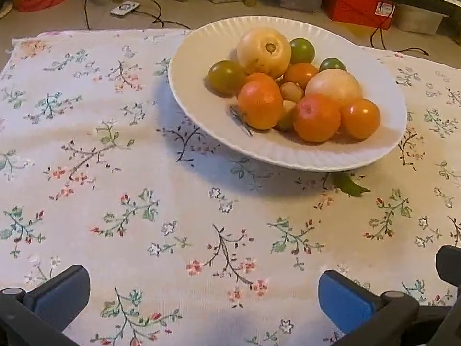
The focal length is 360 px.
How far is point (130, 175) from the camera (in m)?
0.270
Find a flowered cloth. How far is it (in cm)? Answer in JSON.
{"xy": [205, 249], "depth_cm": 23.7}
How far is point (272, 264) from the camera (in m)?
0.233
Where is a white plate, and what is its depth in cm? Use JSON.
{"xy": [213, 43], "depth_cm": 32.1}
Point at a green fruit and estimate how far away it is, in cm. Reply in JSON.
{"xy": [304, 52], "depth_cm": 31.5}
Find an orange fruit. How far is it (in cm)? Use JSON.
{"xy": [317, 115], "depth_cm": 25.0}
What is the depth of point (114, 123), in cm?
29.2
